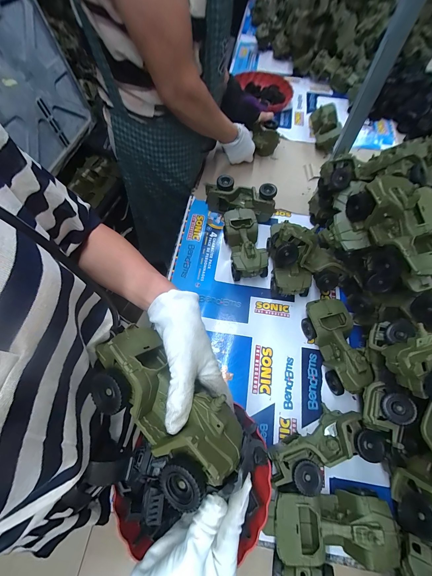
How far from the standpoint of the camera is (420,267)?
0.353 m

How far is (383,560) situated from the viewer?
341 millimetres

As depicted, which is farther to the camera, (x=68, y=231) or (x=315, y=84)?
(x=315, y=84)

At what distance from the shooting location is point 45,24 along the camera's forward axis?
675mm

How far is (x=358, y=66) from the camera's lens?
946 mm

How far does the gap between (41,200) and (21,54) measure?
0.687 metres

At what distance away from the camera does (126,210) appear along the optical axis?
2.650 feet

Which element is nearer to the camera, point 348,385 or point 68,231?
point 68,231

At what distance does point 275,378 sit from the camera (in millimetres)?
506

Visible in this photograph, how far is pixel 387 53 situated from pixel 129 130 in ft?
1.726

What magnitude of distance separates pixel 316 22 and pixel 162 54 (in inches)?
34.65

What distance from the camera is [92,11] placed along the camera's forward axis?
15.48 inches

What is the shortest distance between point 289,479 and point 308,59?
138.5cm

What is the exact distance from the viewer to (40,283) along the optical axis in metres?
0.186

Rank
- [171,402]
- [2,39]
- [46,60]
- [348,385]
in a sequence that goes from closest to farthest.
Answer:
[171,402]
[348,385]
[2,39]
[46,60]

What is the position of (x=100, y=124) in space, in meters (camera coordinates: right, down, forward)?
(-0.531, -0.753, 1.144)

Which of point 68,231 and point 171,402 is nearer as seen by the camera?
point 171,402

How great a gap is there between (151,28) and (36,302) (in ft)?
1.485

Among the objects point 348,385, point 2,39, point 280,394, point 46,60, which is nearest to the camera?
point 348,385

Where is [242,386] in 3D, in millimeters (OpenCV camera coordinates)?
(53, 198, 501)

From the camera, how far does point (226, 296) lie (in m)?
0.586

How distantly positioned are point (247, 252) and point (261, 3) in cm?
140.6

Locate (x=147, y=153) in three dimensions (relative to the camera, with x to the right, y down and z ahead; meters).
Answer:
(-0.167, -0.330, 0.610)
